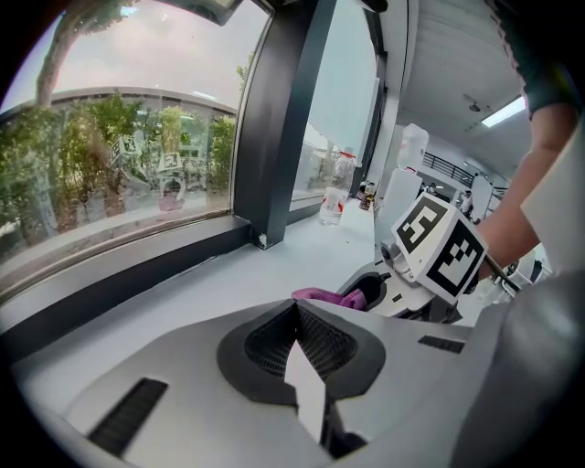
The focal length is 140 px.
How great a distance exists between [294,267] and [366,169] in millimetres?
2601

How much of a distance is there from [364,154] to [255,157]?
172.2 centimetres

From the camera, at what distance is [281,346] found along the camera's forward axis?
0.080 metres

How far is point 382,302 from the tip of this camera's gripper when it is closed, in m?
0.091

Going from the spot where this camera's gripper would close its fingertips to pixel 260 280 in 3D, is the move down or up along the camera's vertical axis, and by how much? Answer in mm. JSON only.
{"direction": "down", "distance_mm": 29}

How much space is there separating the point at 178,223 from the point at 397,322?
338mm

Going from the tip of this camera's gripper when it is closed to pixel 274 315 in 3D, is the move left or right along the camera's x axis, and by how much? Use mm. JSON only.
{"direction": "left", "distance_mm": 20}

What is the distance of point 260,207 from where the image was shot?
0.273 meters

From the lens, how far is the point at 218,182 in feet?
0.909

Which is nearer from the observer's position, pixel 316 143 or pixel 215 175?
pixel 215 175

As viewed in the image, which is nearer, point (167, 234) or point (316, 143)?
point (167, 234)

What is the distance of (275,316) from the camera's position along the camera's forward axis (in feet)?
0.258

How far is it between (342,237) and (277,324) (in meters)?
0.433

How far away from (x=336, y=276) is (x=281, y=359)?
0.731ft

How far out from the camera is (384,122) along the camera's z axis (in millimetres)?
1822

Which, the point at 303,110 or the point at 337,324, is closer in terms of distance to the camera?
the point at 337,324

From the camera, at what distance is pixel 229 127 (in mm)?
240

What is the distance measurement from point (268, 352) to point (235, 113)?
1.273 ft

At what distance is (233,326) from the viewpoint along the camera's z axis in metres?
0.064

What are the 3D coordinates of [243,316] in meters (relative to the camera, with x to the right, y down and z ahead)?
(-0.031, 0.052, 0.076)

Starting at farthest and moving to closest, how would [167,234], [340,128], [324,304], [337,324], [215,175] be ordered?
[340,128], [215,175], [167,234], [324,304], [337,324]

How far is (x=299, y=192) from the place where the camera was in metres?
0.650

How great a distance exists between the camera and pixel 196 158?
0.217 metres

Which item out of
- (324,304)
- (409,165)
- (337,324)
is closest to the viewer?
(337,324)

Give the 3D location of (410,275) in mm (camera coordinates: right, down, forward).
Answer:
(112, 41, 106)

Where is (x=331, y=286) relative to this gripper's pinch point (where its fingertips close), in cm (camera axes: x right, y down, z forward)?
(6.4, 5.0, 14.1)

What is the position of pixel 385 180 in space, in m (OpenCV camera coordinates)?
(1.631, -0.938, 2.122)
